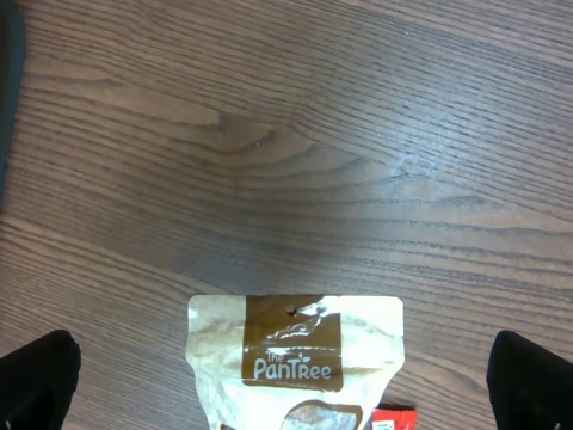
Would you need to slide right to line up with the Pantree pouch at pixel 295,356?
yep

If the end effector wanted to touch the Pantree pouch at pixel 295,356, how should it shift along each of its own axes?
right by 1.3 cm, down by 13.5 cm, forward by 12.9 cm

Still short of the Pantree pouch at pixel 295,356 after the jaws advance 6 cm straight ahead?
yep

